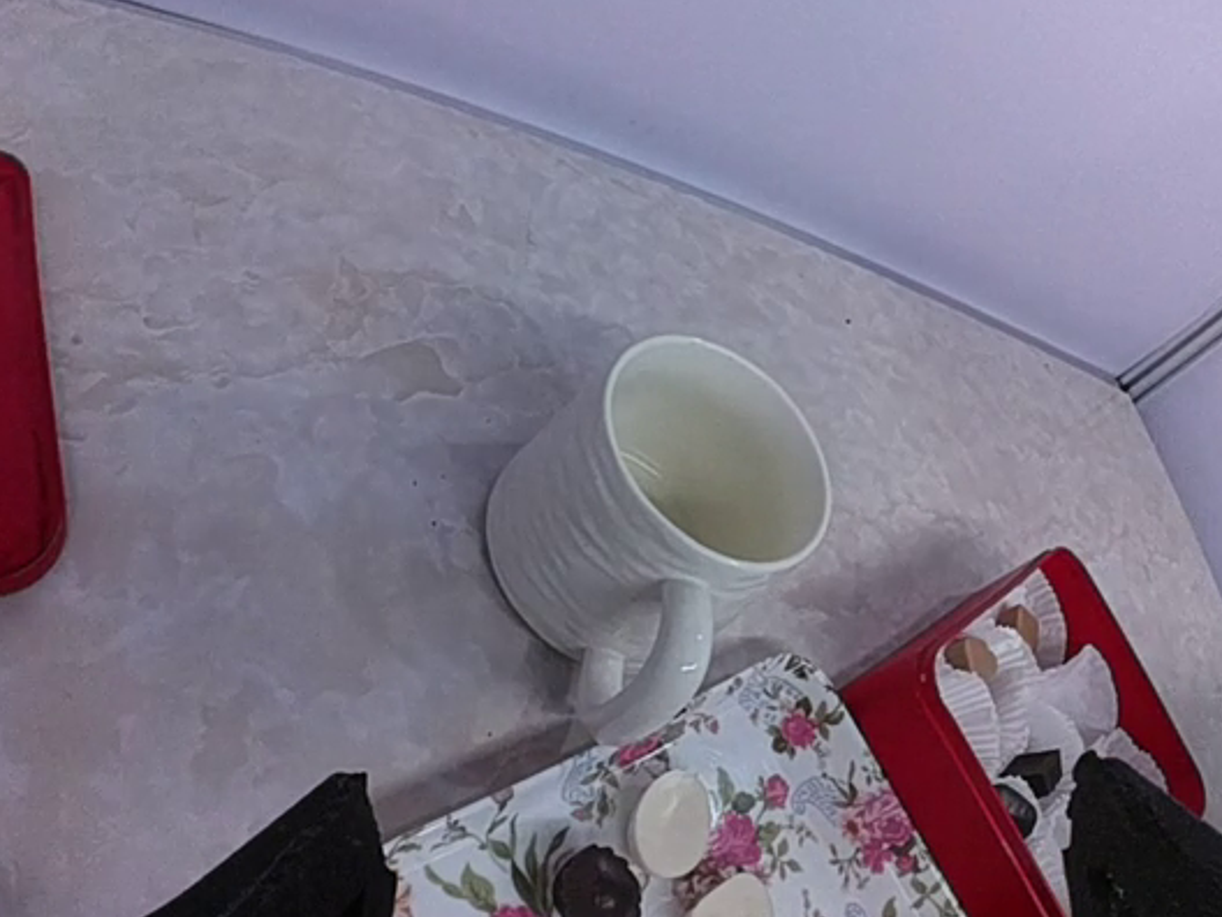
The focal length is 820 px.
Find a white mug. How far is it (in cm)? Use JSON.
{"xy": [591, 508], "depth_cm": 24.1}
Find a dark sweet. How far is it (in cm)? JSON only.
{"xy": [598, 892], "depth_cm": 21.4}
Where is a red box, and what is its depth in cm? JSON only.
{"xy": [952, 800], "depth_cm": 29.1}
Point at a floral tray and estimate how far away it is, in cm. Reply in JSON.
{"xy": [813, 820], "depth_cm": 29.5}
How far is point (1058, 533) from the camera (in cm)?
55.6
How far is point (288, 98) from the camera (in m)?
0.347
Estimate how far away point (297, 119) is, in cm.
34.4
